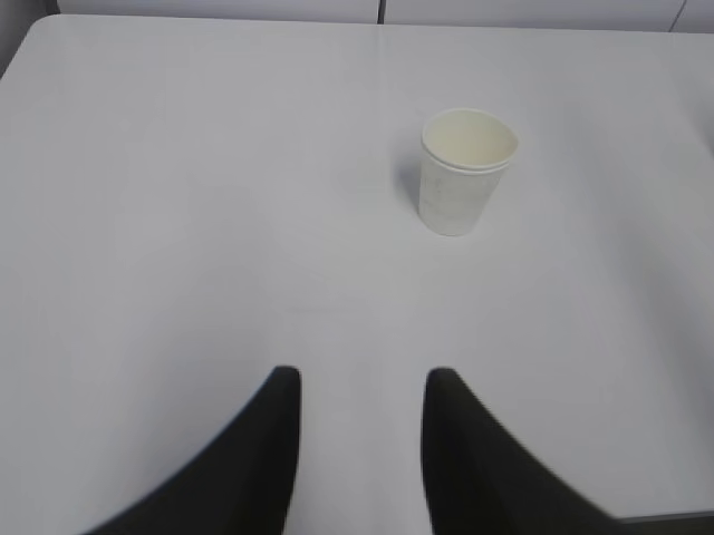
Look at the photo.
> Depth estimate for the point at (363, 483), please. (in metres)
0.324 m
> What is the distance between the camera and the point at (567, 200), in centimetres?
48.8 cm
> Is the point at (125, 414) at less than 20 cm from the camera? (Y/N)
N
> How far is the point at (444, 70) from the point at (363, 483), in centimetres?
45.2 cm
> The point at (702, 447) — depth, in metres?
0.349 m
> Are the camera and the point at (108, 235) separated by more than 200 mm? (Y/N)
Y
